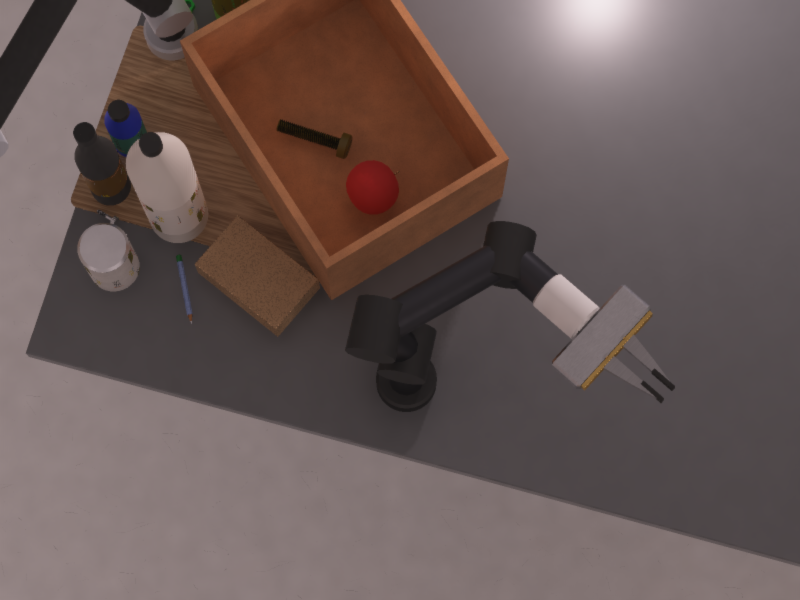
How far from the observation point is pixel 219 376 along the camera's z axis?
2546 millimetres

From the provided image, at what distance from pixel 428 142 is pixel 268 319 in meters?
0.37

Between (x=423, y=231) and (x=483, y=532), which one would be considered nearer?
(x=423, y=231)

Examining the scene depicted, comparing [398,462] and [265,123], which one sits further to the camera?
[398,462]

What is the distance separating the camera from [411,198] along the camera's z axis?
2.61 meters

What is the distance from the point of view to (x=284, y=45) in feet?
8.77

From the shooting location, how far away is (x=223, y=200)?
102.87 inches

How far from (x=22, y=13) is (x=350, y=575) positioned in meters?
1.36

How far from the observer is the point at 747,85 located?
8.739ft

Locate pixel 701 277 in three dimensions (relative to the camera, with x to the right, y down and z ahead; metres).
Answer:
(0.446, -0.033, 2.585)

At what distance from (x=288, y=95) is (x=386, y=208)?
249mm

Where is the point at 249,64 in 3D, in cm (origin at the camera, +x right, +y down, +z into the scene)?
(-22.9, -35.9, 266.6)

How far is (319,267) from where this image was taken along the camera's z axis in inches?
97.62

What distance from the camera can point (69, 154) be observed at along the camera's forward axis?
11.718 feet

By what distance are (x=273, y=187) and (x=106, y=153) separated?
0.790 ft

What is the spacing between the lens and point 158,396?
11.289 feet
